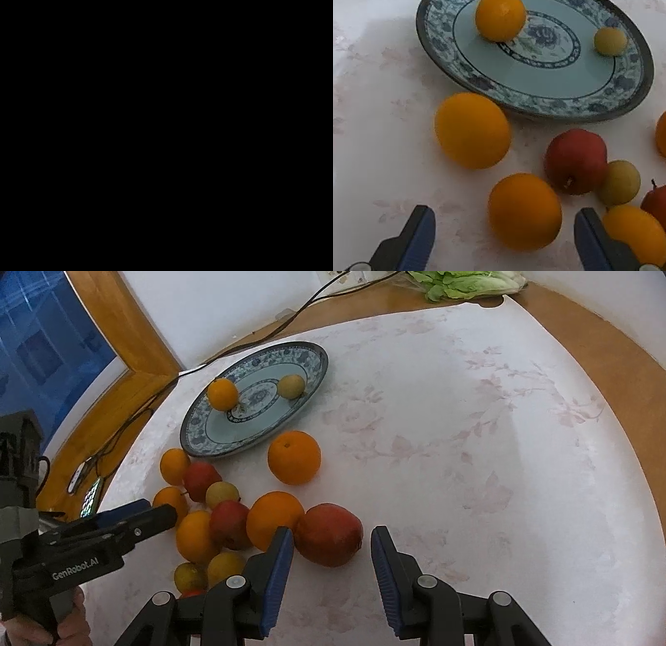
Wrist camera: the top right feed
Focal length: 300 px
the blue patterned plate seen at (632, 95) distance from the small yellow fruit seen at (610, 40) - 5 cm
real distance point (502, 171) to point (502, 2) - 10 cm
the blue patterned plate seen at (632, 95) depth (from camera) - 18 cm
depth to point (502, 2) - 18 cm
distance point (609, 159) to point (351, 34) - 19 cm
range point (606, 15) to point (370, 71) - 20 cm
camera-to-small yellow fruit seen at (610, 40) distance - 20 cm
